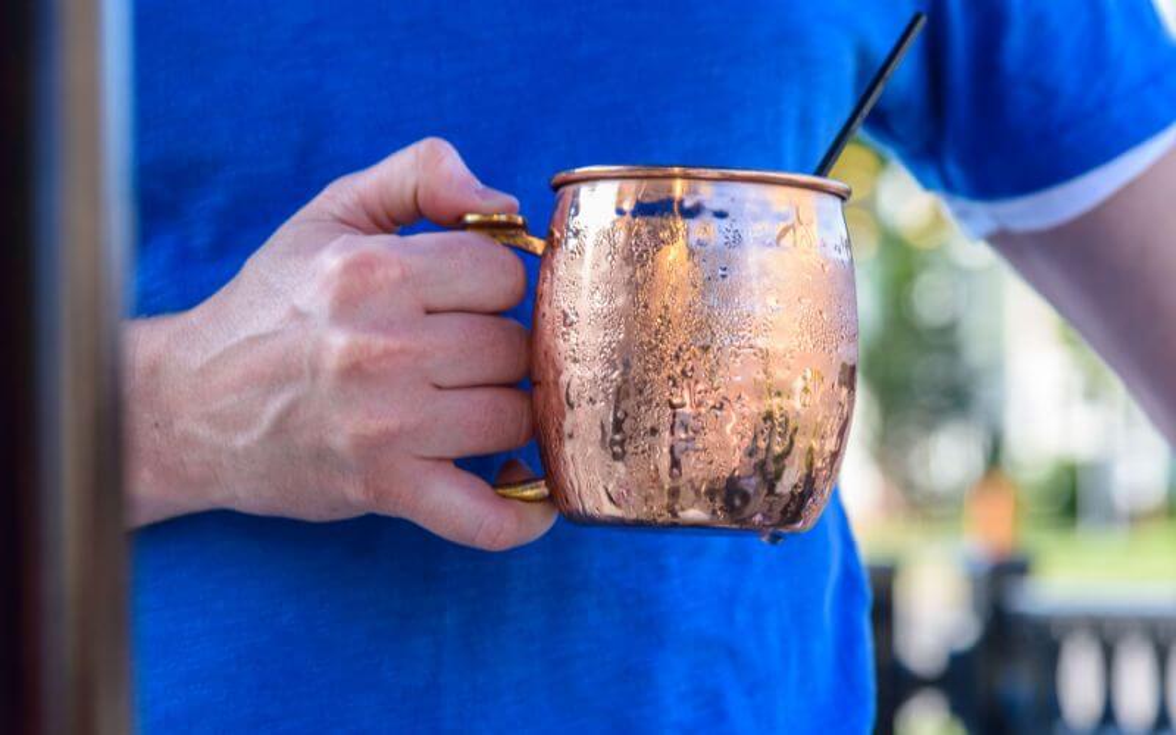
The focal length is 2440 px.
breadth of the black straw located at (870, 94) ... 4 mm
d(the mug rim located at (698, 175), the copper mug located at (690, 346)) ... 44 mm
the copper mug located at (690, 346) real width ... 92 mm
the brass mug handle located at (535, 247)–the black straw located at (870, 94) distance ... 111 mm
